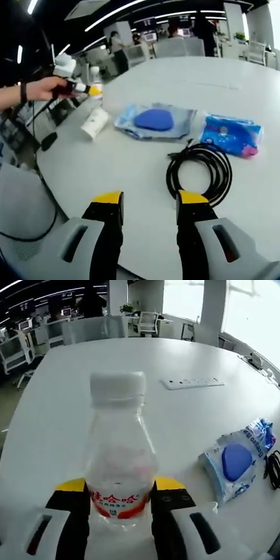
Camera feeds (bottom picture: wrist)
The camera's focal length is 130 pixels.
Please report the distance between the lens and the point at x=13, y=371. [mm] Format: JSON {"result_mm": 1307}
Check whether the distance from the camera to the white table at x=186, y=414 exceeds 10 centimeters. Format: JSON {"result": true}
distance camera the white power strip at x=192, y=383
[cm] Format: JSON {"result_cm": 40.6}
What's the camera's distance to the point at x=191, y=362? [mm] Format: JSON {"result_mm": 545}
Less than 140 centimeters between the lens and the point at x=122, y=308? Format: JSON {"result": false}
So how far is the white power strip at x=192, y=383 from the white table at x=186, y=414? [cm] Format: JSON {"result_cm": 16.5}
